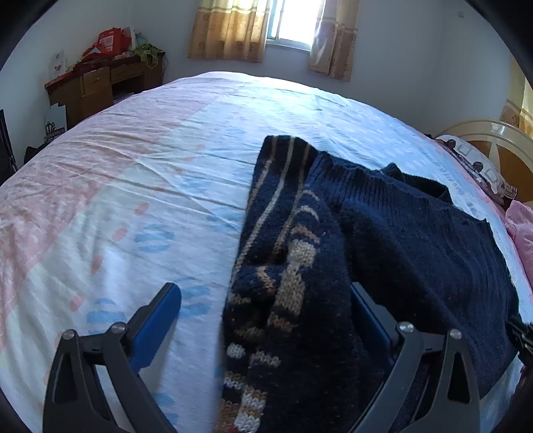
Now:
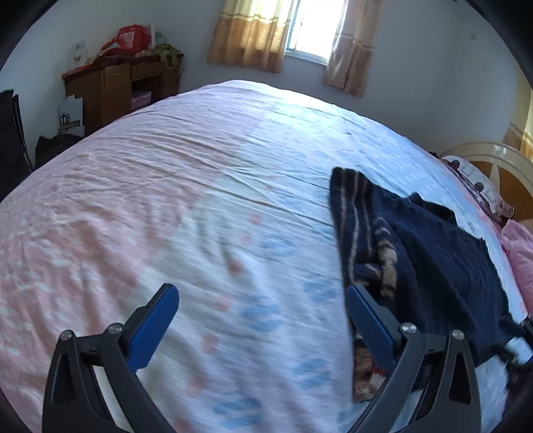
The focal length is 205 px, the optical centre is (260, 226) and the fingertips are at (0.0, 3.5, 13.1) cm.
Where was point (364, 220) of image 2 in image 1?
[292, 198]
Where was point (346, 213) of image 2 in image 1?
[259, 191]
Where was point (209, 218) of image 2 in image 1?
[96, 211]
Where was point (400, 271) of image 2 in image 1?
[313, 284]
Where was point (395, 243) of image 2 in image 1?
[324, 232]
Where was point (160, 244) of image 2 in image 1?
[51, 241]
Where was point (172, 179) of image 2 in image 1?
[85, 175]
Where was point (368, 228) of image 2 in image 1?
[293, 209]
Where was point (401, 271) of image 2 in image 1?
[314, 284]
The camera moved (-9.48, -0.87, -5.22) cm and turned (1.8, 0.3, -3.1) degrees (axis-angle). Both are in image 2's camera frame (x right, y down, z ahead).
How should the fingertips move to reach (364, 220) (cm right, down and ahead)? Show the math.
In image 1: (292, 198)
Lens distortion: too large to triangulate
Estimated depth ≈ 20.6 cm
Right of the camera ≈ 11.5 cm
Down from the camera ≈ -0.7 cm
From the fingertips = (right, down, depth) − fingertips = (11.5, -0.7, 20.6) − (0.0, 3.5, 13.1) = (11.5, -4.2, 7.5) cm
Between the fingers? no
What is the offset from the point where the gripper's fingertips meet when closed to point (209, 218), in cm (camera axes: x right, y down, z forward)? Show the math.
In image 1: (96, 211)
Lens distortion: too large to triangulate
Estimated depth ≈ 18.8 cm
Right of the camera = (x − centre x) × depth / focal length = (209 − 260) × 18.8 / 205 = -4.7 cm
Down from the camera = (y − centre y) × depth / focal length = (218 − 226) × 18.8 / 205 = -0.7 cm
From the fingertips = (right, down, depth) − fingertips = (-4.7, -0.7, 18.8) − (0.0, 3.5, 13.1) = (-4.7, -4.2, 5.7) cm
Between the fingers? no
